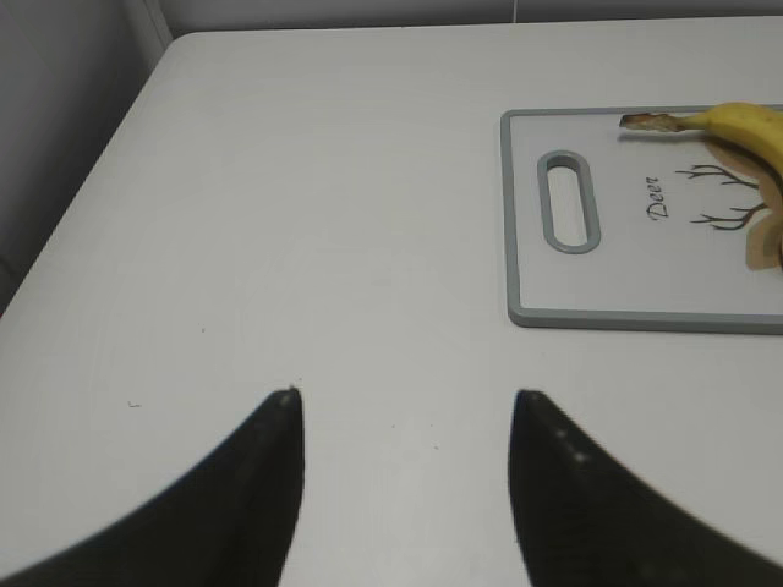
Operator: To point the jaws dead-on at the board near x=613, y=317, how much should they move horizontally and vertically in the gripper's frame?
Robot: right by 13.7 centimetres and down by 8.9 centimetres
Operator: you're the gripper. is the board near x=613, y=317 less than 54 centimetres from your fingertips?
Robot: yes
